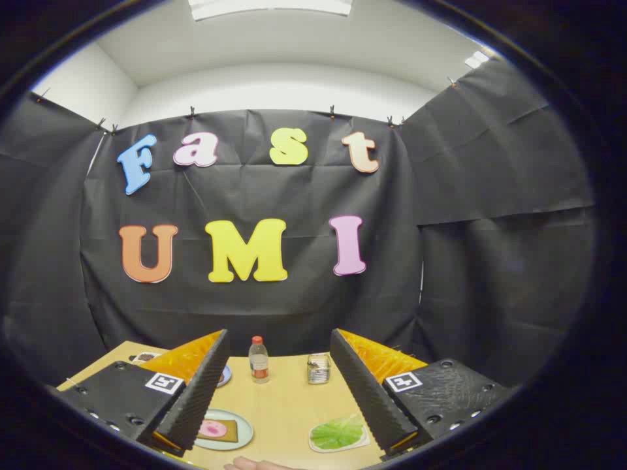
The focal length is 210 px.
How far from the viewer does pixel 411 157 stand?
3.342ft

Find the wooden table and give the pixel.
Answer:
[283, 411]

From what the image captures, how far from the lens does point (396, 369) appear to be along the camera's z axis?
0.082 metres

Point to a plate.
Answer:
(241, 433)

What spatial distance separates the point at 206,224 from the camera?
2.748 ft

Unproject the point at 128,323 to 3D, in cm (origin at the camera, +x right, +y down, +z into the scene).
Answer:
(-87.9, 50.3, 62.4)

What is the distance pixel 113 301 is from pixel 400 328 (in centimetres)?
149.3

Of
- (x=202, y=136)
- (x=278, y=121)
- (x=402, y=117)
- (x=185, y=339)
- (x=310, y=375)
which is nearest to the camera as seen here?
(x=310, y=375)

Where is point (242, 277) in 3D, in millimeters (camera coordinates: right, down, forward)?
(-301, 209, 853)

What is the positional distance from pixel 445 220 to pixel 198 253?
1145mm

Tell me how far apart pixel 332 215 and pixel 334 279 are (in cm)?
33.6

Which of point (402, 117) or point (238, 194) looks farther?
point (402, 117)

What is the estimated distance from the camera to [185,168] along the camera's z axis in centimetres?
83.6

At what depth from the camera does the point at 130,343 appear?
550 millimetres

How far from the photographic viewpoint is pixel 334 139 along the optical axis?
102.7 cm

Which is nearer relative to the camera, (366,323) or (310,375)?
(310,375)

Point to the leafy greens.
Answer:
(337, 432)

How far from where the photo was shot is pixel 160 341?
67.7 centimetres

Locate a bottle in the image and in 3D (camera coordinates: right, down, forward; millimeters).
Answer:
(258, 359), at (-149, 432, 513)

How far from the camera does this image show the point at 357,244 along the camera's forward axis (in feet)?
3.204

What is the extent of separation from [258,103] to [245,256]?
99.4cm

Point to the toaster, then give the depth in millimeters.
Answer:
(318, 368), 568 millimeters
